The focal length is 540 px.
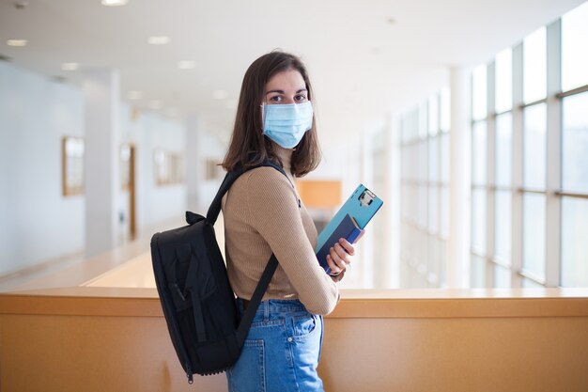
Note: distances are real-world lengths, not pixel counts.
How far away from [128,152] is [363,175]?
12136 mm

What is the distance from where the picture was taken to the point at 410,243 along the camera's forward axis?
16109 millimetres

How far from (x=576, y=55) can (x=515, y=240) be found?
9.15ft

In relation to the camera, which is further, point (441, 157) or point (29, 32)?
point (441, 157)

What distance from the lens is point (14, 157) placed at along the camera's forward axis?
31.0 ft

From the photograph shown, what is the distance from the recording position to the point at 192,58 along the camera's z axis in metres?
8.60

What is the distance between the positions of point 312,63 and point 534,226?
4300 millimetres

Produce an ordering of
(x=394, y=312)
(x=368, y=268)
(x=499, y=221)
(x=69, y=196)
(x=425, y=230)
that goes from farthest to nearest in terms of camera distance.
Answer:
(x=368, y=268), (x=425, y=230), (x=69, y=196), (x=499, y=221), (x=394, y=312)

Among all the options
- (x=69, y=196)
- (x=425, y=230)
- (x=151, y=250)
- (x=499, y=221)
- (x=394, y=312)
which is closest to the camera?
(x=151, y=250)

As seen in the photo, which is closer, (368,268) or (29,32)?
(29,32)

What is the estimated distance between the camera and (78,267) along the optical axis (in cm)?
348

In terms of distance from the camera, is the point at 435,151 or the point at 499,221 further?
the point at 435,151

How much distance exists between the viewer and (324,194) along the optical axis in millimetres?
26922

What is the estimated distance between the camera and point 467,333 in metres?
2.31

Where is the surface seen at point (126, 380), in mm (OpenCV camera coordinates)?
(-729, 801, 2346)

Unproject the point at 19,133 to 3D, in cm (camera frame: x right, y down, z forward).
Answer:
(-489, -110, 959)

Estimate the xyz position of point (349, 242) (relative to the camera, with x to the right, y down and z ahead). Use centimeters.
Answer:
(17, 14, 162)

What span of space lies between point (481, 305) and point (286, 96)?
130 centimetres

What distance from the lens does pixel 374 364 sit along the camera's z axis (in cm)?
233

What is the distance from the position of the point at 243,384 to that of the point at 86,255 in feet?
28.6

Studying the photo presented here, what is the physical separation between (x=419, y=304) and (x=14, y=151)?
907 cm

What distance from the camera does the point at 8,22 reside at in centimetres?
645

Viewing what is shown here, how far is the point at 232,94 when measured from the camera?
497 inches
